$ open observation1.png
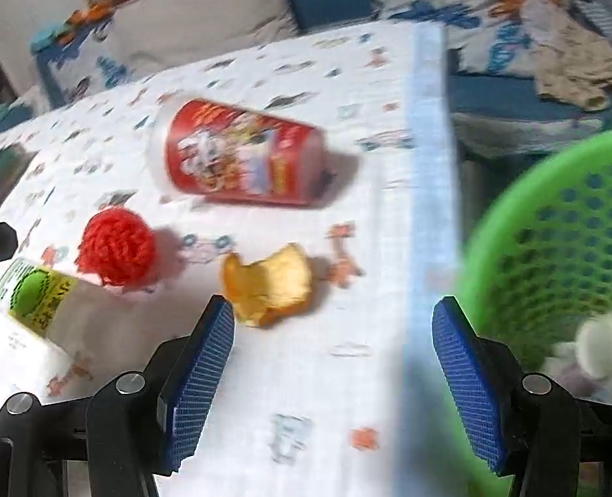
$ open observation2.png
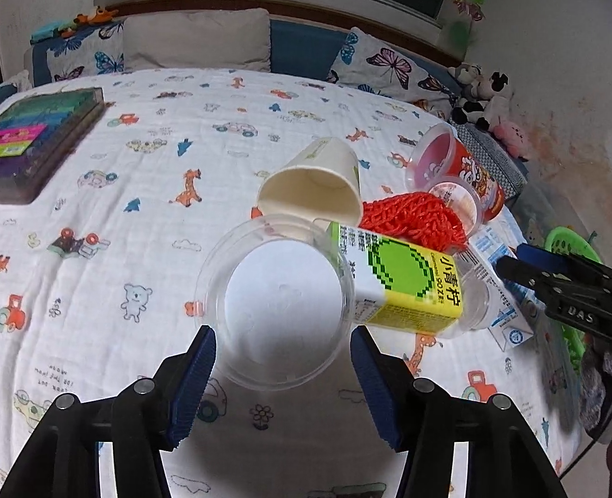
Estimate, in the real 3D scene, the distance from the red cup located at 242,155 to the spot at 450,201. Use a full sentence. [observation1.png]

Going straight from the red cup located at 242,155 to the spot at 450,201 covers 143 mm.

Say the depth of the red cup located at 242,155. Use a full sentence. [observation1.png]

From where the picture was taken, the red cup located at 242,155 is about 264 mm away.

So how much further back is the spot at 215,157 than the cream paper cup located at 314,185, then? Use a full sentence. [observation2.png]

The spot at 215,157 is farther from the camera than the cream paper cup located at 314,185 by 78 mm.

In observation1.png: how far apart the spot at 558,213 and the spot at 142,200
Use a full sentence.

Measured in 3D, the distance from the spot at 558,213 to the spot at 142,200 is 349 mm.

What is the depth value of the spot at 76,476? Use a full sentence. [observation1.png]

Judging by eye, the spot at 76,476 is 193 mm from the camera.

